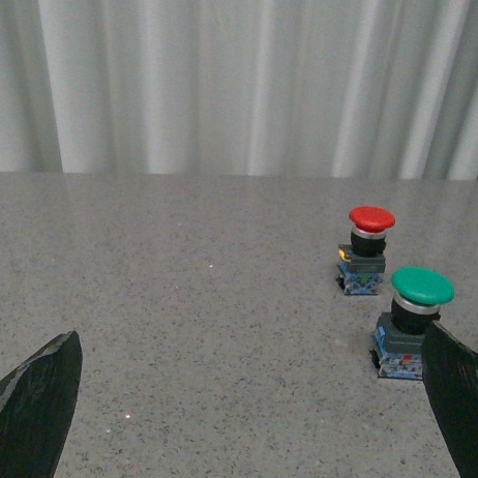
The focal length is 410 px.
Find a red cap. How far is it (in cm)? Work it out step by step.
Location: (370, 219)
Edge pixels: (351, 219), (394, 219)
Size in the image = 394 - 351 = 43 px
Actual size: about 3.6 cm
Depth = focal length * actual size / size in the image = 410 * 3.6 / 43 = 34.3 cm
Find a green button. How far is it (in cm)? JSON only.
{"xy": [421, 285], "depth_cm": 26.7}
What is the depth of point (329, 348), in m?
0.32
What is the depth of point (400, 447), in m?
0.25
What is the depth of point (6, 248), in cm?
45.3
